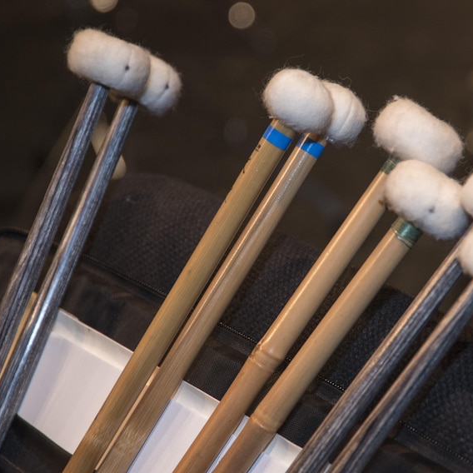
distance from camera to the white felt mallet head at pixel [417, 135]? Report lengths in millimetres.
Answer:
roughly 489 mm
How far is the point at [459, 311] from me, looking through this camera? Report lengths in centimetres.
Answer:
roughly 47.5 cm
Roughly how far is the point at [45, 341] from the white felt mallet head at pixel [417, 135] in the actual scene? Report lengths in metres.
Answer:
roughly 0.238 m
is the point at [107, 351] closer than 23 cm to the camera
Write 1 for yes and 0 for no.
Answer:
0
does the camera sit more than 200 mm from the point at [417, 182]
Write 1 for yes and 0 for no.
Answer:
1
